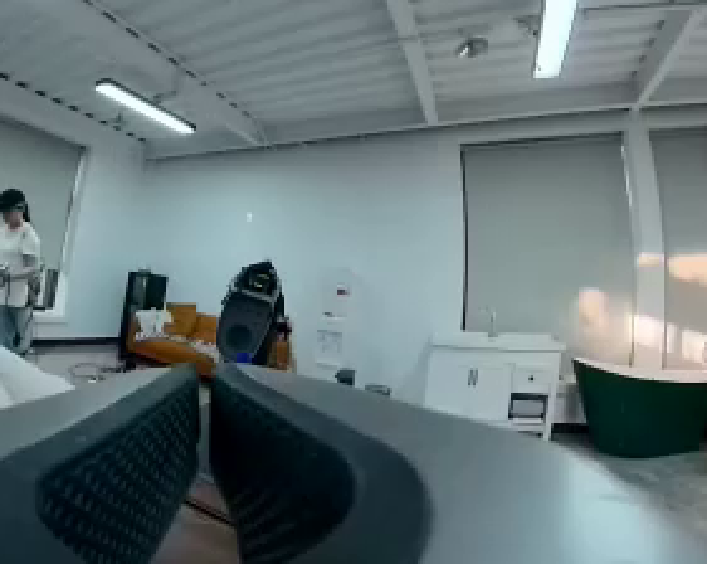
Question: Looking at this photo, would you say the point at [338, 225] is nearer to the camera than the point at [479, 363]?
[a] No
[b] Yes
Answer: a

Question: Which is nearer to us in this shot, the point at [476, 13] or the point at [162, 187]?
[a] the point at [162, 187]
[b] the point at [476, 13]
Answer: b

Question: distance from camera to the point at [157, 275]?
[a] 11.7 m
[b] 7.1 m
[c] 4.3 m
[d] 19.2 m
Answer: c

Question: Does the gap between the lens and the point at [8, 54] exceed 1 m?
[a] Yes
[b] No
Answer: a

